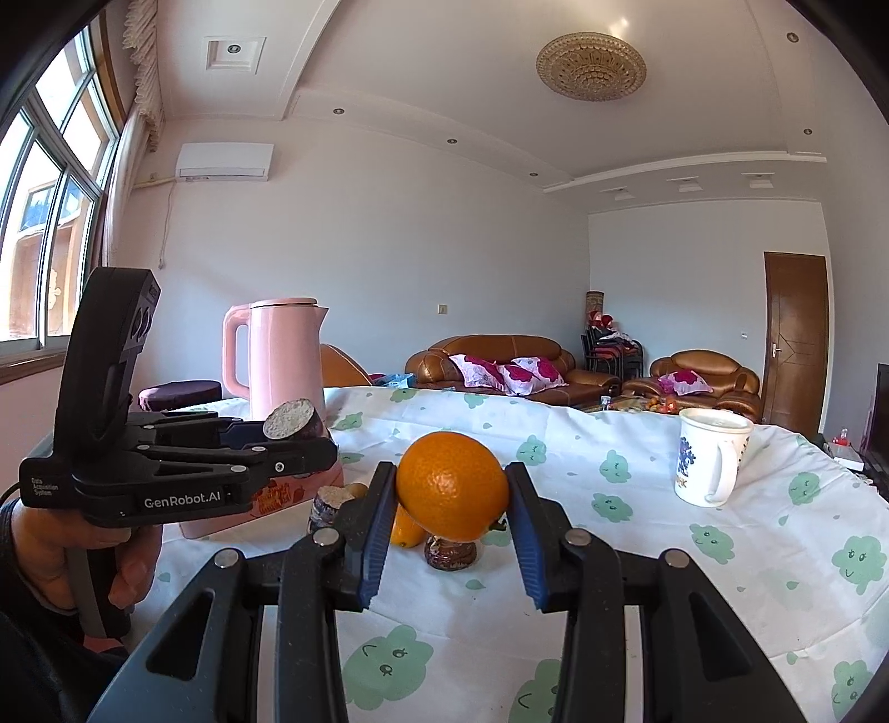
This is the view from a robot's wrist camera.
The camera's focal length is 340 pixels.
To bring the pink kettle to the orange near column 452, row 485, should the robot move it toward the left or the right side of the image? -> right
To reach where the orange near column 452, row 485 sits, must the pink kettle move closer to the camera or farther from the camera? -> closer
Compared to the orange near column 452, row 485, which way vertically is the pink kettle in the image, down or up? -> up
